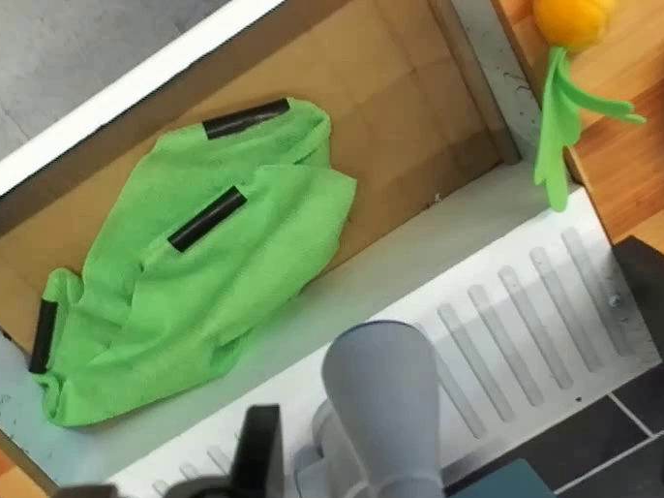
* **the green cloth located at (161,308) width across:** 106 mm
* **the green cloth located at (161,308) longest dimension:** 243 mm
